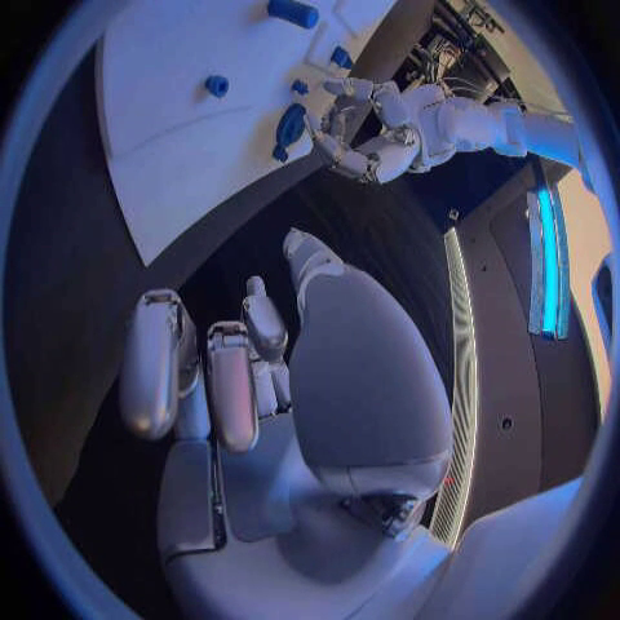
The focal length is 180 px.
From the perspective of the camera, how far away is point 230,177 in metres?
0.19

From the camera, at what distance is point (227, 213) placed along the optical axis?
0.811 feet

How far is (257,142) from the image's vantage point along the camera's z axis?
0.18 meters

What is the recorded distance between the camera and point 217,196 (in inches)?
7.64

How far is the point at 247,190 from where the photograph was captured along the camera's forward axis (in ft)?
0.84

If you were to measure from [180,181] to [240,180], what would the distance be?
11.0 cm

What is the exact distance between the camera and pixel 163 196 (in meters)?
0.12

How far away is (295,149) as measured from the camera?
0.29 m

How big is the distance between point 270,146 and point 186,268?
7.74 inches

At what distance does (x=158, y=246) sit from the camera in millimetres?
146

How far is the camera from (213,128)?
0.371 ft

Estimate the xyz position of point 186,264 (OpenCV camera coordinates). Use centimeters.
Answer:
(-18.0, -5.5, 22.4)

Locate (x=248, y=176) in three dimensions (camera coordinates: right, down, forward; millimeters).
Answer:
(-85, -160, 224)

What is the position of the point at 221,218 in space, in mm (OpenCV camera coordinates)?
(-132, -114, 240)
